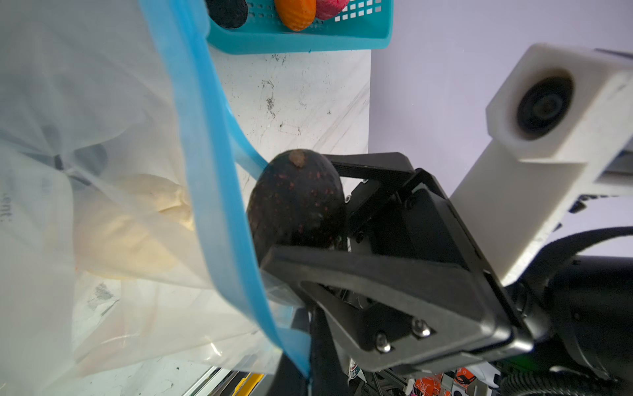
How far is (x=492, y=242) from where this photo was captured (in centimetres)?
10.4

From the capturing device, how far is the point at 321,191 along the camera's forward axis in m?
0.091

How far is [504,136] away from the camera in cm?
9.1

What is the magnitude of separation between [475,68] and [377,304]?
601mm

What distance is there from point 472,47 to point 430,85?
10.0 cm

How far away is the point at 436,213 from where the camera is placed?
11.3cm

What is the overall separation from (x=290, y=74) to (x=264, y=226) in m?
0.317

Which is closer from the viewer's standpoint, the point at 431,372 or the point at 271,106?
the point at 431,372

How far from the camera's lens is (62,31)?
0.536 ft

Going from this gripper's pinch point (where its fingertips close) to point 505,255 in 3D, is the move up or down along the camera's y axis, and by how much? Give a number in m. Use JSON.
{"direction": "up", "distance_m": 0.026}

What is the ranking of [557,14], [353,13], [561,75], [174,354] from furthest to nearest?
[557,14]
[353,13]
[174,354]
[561,75]

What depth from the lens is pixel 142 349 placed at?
245 mm

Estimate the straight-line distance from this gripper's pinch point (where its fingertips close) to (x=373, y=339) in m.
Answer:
0.032

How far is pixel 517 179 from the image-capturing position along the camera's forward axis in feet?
0.313

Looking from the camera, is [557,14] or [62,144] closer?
[62,144]

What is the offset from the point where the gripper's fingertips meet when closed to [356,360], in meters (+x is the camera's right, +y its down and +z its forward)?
(0.022, 0.023, 0.013)

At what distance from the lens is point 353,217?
0.512 feet

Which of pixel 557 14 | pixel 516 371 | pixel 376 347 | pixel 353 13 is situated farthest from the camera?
pixel 557 14

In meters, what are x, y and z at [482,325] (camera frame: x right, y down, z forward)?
(0.057, 0.041, 0.074)

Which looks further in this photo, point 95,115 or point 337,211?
point 95,115

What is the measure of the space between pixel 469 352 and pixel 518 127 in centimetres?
8.6

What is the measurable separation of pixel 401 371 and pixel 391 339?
30 millimetres

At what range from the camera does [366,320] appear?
108 mm

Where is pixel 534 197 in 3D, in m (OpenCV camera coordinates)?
(0.088, 0.001, 0.088)

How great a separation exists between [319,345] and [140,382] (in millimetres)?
309

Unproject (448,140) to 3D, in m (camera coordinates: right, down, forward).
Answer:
(0.352, -0.132, 0.573)

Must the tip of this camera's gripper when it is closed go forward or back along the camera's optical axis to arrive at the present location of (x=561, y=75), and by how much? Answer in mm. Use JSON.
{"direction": "back", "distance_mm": 20}
